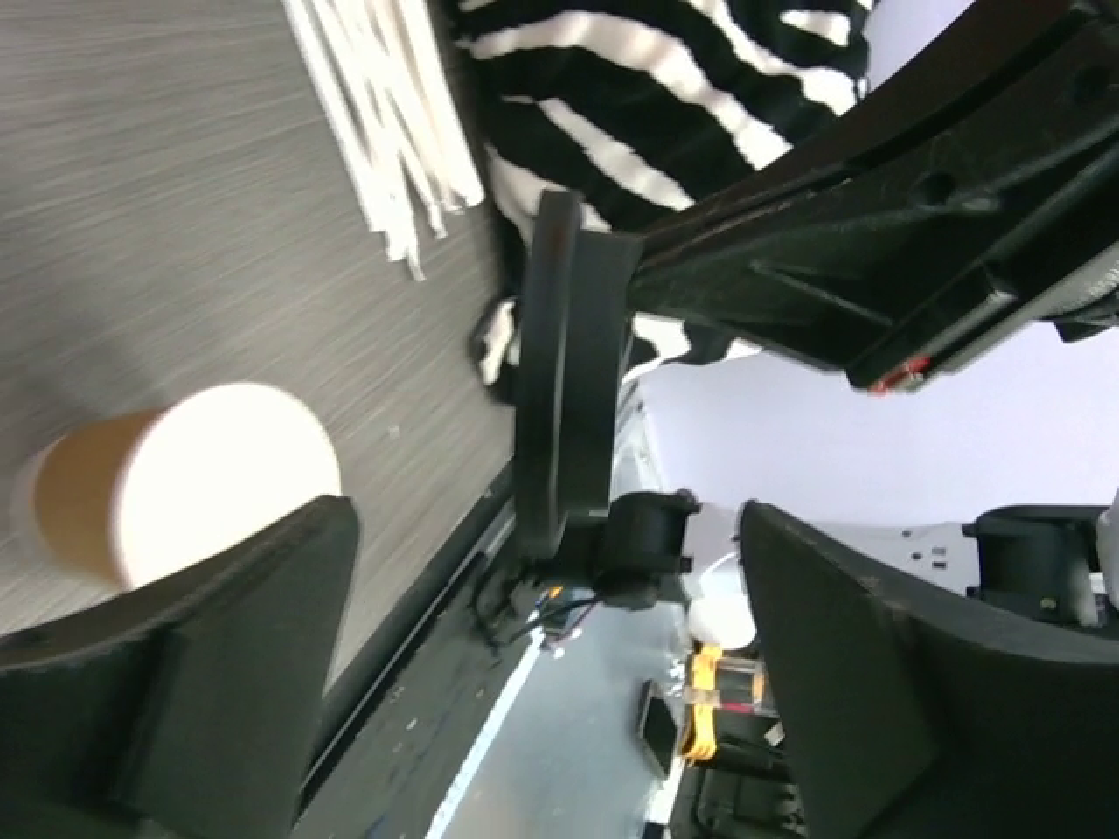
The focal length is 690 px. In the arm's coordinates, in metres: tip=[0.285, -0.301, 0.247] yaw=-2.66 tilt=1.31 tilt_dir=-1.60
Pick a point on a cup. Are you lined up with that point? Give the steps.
Cup: pixel (142, 493)
Spot straight below the gripper: (545, 507)
Gap right in the image ≈ -0.004 m
Gap up in the image ≈ 0.004 m
Image right, in the arm's axes = (cos(yaw), sin(yaw)) = (cos(-2.66), sin(-2.66)) = (-0.886, -0.463)
Image up, in the arm's axes = (-sin(yaw), cos(yaw)) = (0.463, -0.886)
Move = gap right × image right + gap up × image up = -0.004 × (-0.886, -0.463) + 0.004 × (0.463, -0.886) = (0.005, -0.002) m
New position = tip + move = (0.285, -0.301) + (0.005, -0.002) = (0.290, -0.303) m
Distance to move = √(0.005² + (-0.002)²) = 0.005 m
Lined up (within 0.02 m)? 0.005 < 0.02, so yes
